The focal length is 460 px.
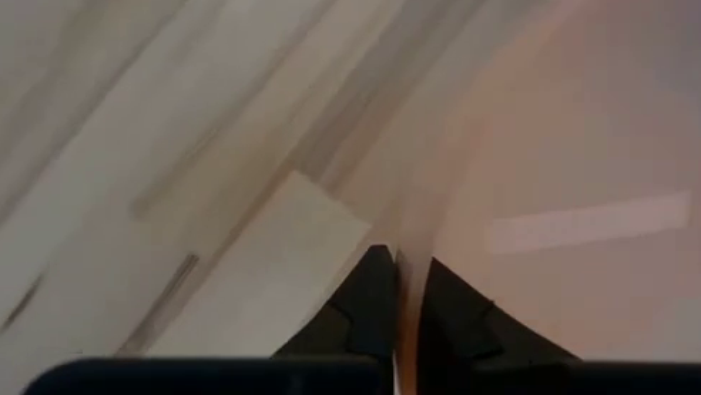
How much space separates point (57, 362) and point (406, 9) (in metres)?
0.191

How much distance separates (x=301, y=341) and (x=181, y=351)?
0.137m

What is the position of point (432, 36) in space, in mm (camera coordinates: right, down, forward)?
(34, -68, 192)

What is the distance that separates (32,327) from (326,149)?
4.97 inches

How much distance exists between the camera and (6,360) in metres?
0.167

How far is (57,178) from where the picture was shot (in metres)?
0.166

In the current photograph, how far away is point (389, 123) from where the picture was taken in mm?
191

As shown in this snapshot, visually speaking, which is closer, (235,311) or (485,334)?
(485,334)

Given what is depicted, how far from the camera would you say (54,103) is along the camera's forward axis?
0.163 metres

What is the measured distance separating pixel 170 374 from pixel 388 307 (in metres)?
0.044

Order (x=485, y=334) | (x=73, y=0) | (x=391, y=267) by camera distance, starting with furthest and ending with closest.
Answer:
(x=73, y=0) > (x=391, y=267) > (x=485, y=334)

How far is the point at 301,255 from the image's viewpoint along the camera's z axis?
0.617 ft

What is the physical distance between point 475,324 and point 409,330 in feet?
0.084

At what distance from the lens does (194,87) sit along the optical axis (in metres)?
0.173

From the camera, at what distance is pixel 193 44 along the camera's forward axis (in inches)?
6.76

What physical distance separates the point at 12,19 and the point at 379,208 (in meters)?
0.148

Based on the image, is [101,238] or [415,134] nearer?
[101,238]

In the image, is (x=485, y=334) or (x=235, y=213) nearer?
(x=485, y=334)

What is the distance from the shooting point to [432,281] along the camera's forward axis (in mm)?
84

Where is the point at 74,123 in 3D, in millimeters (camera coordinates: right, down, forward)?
(-98, -26, 165)

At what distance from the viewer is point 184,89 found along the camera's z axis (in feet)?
0.566

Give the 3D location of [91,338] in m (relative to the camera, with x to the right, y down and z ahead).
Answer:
(-0.096, 0.053, 0.173)

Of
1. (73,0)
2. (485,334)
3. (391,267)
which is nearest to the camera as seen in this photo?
(485,334)
